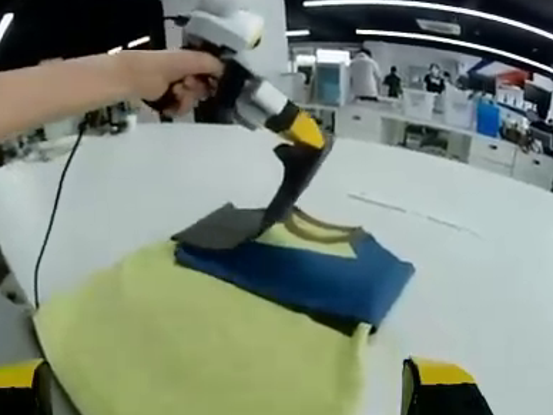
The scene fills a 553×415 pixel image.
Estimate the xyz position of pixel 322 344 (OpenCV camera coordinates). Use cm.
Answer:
(5.0, 13.3, 27.5)

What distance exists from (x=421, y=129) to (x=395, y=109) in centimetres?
248.9

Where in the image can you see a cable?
(52, 211)

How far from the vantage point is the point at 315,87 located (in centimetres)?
259.8

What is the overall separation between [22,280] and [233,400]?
1.238ft

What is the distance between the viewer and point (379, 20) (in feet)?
17.407

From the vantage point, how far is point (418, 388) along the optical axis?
0.078 m

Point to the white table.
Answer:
(488, 318)

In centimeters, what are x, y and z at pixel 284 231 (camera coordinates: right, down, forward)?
(1.3, 3.8, 48.2)

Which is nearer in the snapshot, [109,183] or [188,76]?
[188,76]

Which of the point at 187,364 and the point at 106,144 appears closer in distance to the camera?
the point at 187,364

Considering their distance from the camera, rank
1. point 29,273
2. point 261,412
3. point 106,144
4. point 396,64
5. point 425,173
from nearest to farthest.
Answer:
point 261,412 → point 29,273 → point 425,173 → point 106,144 → point 396,64

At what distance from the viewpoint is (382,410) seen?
20.4cm

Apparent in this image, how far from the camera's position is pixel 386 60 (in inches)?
230.71

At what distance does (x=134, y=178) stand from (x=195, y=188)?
215mm

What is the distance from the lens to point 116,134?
1500mm

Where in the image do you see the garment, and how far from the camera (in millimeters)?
(203, 375), 234 millimeters

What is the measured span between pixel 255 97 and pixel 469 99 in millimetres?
2473

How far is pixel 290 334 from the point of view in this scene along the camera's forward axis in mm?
287

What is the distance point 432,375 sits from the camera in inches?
3.25
